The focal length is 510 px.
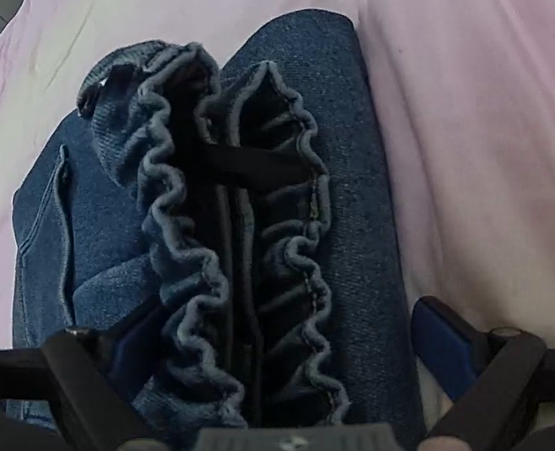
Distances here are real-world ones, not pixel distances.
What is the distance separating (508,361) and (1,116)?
0.843m

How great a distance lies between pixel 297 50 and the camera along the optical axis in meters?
0.154

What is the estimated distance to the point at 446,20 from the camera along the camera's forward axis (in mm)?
141

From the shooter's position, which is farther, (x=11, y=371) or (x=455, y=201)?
(x=455, y=201)

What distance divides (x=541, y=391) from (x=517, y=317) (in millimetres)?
39

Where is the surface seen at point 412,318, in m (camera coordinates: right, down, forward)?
(0.033, 0.023, 0.122)

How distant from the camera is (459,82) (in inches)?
5.36

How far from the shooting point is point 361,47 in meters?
0.154

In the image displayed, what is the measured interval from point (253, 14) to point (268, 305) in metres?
0.150

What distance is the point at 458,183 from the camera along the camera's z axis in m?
0.134

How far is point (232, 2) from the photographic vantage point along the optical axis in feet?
0.783

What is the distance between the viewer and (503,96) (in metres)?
0.125

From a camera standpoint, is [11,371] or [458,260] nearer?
[11,371]

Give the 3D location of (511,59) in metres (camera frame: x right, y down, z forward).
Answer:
(0.064, -0.045, 0.124)

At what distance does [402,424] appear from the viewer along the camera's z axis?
112mm

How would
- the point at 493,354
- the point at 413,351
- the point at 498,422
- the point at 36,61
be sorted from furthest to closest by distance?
the point at 36,61, the point at 413,351, the point at 493,354, the point at 498,422

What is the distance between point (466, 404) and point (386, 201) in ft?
0.247

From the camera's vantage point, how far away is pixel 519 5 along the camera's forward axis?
0.122 metres

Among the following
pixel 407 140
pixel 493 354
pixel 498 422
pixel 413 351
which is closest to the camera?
pixel 498 422

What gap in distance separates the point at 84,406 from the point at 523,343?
2.99 inches

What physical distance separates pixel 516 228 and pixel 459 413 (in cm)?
6.8

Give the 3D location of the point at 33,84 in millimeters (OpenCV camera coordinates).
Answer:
(-321, -176, 591)
